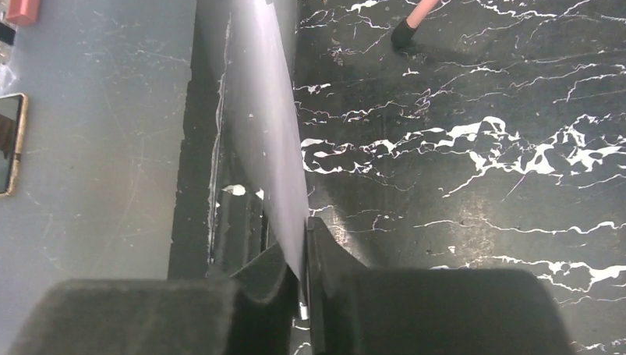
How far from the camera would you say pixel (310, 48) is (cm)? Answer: 40 centimeters.
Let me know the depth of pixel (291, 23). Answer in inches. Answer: 16 inches.
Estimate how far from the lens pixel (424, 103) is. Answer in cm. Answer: 35 centimeters.
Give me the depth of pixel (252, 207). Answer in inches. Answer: 15 inches.
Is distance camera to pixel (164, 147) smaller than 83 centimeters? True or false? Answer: True.
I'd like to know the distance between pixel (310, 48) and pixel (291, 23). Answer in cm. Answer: 5 centimeters.
